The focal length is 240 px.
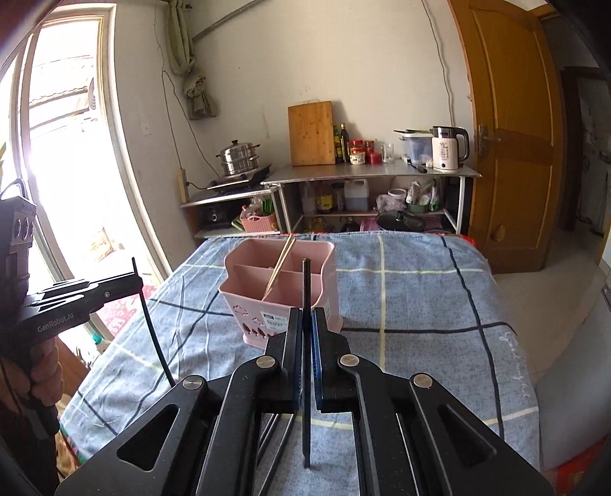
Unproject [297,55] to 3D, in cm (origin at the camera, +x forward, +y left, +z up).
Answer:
(115.3, 4.3, 135.1)

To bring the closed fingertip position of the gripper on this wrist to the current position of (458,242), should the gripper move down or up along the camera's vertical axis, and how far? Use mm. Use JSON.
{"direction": "up", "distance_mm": 70}

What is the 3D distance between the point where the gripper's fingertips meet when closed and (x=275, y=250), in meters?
0.224

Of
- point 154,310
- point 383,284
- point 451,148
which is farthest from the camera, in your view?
point 451,148

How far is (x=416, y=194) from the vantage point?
4.383 feet

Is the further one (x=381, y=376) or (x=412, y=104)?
(x=412, y=104)

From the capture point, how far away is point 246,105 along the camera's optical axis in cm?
142.1

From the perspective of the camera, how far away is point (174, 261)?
1.422 m

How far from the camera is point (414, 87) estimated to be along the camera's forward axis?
42.81 inches

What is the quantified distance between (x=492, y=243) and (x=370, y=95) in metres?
1.232

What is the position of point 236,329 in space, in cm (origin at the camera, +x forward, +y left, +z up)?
(37.8, 11.5, -12.6)

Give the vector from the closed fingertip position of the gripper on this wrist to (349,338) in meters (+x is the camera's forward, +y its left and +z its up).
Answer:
(0.200, -0.066, -0.085)

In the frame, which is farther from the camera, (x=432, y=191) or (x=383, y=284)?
(x=432, y=191)

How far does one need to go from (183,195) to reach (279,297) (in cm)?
141.8

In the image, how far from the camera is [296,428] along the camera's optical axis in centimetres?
22.1

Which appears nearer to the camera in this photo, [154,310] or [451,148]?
[154,310]

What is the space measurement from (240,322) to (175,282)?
31.6cm

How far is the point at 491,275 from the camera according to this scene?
1.239ft

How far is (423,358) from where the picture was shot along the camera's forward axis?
0.871 ft

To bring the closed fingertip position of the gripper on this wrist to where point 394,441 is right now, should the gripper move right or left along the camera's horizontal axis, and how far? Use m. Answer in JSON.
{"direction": "right", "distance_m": 0.021}

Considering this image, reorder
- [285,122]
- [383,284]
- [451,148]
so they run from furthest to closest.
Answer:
1. [285,122]
2. [451,148]
3. [383,284]

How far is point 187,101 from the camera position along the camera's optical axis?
130.5 centimetres

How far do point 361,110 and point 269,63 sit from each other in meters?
0.734

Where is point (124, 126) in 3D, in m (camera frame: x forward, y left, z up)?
(0.902, 1.041, 0.751)

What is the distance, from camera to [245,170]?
1.368 meters

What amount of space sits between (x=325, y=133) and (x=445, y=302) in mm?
1348

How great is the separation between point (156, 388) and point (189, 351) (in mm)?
93
